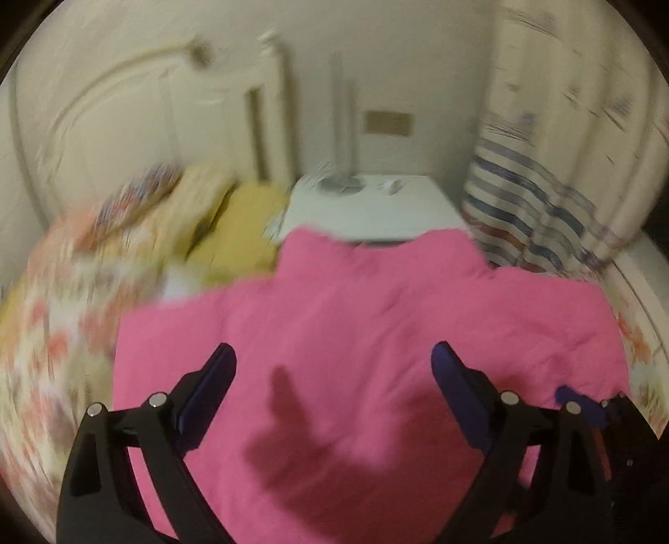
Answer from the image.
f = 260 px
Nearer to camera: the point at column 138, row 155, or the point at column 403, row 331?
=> The point at column 403, row 331
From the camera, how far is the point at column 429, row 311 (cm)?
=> 16.3 centimetres
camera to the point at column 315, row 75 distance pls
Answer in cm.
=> 65.2 centimetres
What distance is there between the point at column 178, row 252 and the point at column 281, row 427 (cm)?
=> 60.0 centimetres
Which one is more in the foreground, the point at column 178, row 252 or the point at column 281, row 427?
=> The point at column 281, row 427
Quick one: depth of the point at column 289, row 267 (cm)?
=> 27.6 centimetres
